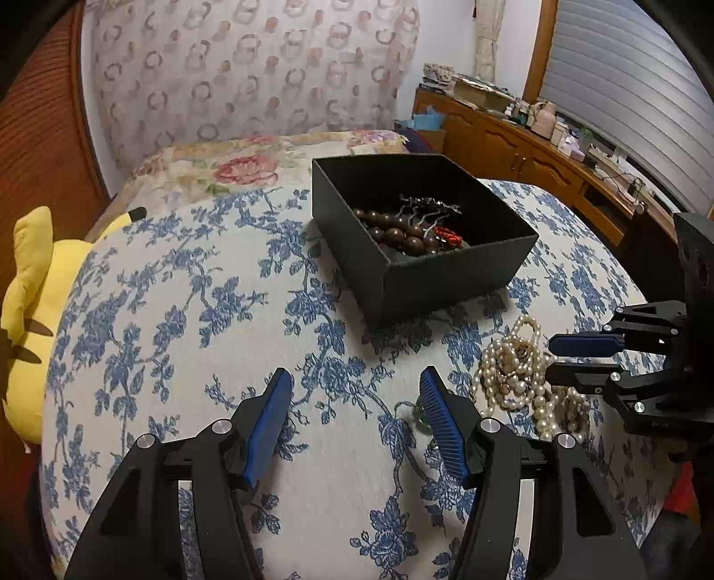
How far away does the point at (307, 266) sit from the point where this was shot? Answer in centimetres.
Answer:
19.5
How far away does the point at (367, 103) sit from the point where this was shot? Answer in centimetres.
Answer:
166.0
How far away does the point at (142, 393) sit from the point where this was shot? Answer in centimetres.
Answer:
12.2
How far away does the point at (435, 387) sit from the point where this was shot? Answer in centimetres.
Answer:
10.3
